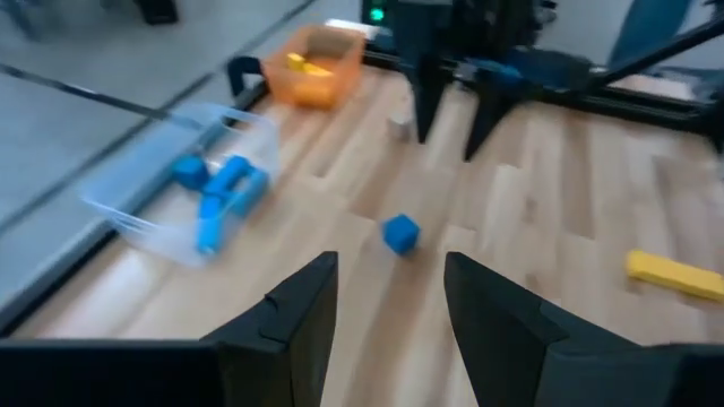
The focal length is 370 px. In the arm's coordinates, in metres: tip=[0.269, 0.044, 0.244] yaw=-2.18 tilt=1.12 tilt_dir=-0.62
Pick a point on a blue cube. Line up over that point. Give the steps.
Blue cube: pixel (401, 230)
Spot straight below the gripper: below the picture
Offset right in the picture ~ 0.035 m
Offset up in the picture ~ 0.210 m
Picture right, in the arm's axes = (cos(yaw), sin(yaw)) = (cos(-2.18), sin(-2.18)) = (-0.572, -0.820)
Picture up, in the arm's axes = (-sin(yaw), cos(yaw)) = (0.820, -0.572)
Move = offset right * picture right + offset up * picture up = 0.035 * (-0.572, -0.820) + 0.210 * (0.820, -0.572) = (0.152, -0.149) m
Target = tip + move = (0.269, 0.044) + (0.152, -0.149) = (0.421, -0.105) m
Length of the move = sqrt(0.152**2 + (-0.149)**2) = 0.213 m
Lined up already (within 0.02 m)? 0.213 >= 0.02, so no
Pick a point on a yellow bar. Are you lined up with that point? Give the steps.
Yellow bar: pixel (652, 269)
Spot straight below the gripper: below the picture
Offset right in the picture ~ 0.316 m
Offset up in the picture ~ 0.169 m
Picture right, in the arm's axes = (cos(yaw), sin(yaw)) = (cos(-2.18), sin(-2.18)) = (-0.572, -0.820)
Picture up, in the arm's axes = (-sin(yaw), cos(yaw)) = (0.820, -0.572)
Move = offset right * picture right + offset up * picture up = 0.316 * (-0.572, -0.820) + 0.169 * (0.820, -0.572) = (-0.042, -0.356) m
Target = tip + move = (0.269, 0.044) + (-0.042, -0.356) = (0.227, -0.312) m
Length of the move = sqrt((-0.042)**2 + (-0.356)**2) = 0.358 m
Lined up (within 0.02 m)? 0.358 >= 0.02, so no
